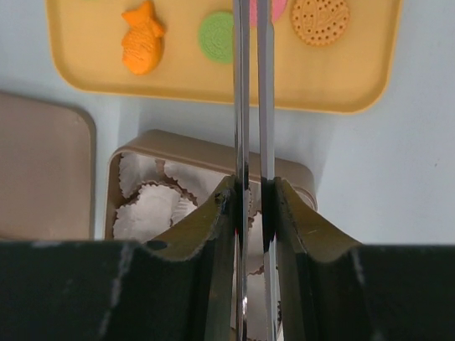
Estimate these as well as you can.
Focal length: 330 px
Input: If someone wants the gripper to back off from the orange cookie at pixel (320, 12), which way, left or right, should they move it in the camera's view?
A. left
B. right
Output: A
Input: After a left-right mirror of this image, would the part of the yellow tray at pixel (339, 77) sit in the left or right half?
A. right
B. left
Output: B
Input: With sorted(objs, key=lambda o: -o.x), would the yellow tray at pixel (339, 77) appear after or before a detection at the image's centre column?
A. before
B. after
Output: A
